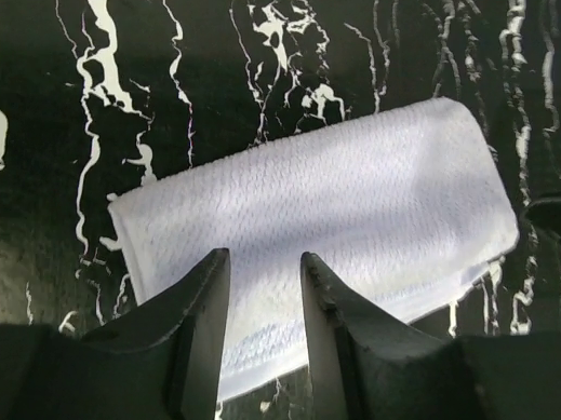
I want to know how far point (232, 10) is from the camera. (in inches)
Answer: 9.6 inches.
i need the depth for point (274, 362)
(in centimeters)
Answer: I'd say 24.1 centimeters.
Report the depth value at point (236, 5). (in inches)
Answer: It's 9.7 inches away.
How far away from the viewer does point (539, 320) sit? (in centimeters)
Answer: Around 36.1 centimeters.
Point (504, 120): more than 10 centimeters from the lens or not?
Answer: Yes.
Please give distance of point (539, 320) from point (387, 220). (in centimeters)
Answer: Best guess: 21.1 centimeters.
